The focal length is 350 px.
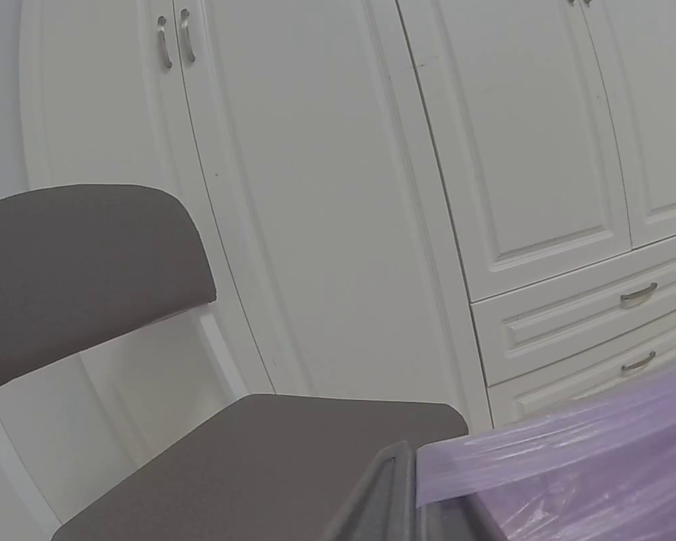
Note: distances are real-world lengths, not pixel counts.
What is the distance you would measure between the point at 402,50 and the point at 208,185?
0.41m

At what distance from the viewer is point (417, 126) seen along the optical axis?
561mm

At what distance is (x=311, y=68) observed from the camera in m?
0.55

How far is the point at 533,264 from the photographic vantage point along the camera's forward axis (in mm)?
591

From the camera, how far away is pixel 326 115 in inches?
22.25

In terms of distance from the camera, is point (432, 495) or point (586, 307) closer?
point (432, 495)

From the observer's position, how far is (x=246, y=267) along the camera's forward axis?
2.010 ft

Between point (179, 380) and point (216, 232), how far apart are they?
0.972ft

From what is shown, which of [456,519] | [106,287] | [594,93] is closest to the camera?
[456,519]

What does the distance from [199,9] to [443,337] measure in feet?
2.49

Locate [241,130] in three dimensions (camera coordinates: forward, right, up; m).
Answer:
(0.575, -0.170, 0.236)

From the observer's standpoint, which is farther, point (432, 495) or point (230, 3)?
point (230, 3)

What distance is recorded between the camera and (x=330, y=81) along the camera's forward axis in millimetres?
555

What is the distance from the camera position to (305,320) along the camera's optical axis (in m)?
0.62

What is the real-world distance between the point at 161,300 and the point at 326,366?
0.31m

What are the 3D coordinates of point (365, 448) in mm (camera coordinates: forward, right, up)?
(322, 22, -176)

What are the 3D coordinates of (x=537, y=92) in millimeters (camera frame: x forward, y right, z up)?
(538, 361, 341)

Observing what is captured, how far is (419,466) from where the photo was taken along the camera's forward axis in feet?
0.26

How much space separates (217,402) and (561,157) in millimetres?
818

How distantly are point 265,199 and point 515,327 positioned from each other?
51.7 cm

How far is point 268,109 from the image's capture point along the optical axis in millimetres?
567

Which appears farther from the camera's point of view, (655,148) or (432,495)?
(655,148)

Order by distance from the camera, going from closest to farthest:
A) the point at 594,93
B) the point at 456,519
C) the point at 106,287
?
the point at 456,519 → the point at 106,287 → the point at 594,93
